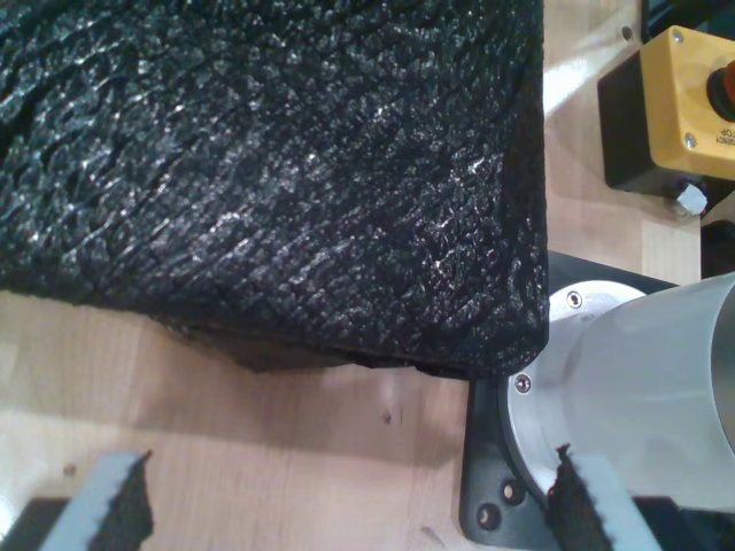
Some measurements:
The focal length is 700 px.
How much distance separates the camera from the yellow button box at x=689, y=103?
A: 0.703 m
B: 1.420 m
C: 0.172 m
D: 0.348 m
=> D
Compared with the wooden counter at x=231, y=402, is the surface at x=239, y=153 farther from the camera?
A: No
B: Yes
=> A
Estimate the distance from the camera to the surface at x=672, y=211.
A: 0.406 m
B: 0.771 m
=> A
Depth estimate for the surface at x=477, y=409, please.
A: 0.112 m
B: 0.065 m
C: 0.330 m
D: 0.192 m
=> C
